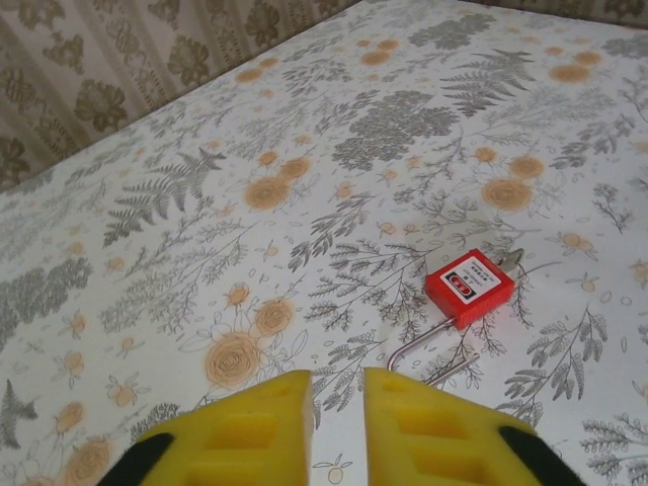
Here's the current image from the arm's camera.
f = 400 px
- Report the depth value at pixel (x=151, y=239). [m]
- It's 0.373 metres away.
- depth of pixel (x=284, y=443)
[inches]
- The camera is 2.4 inches from pixel (x=284, y=443).
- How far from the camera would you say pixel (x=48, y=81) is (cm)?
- 48.2 centimetres or so.
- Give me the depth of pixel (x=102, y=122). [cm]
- Close to 54.5 centimetres.
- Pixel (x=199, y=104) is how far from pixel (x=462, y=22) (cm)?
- My estimate is 39.5 centimetres.
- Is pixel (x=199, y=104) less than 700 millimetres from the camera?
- Yes
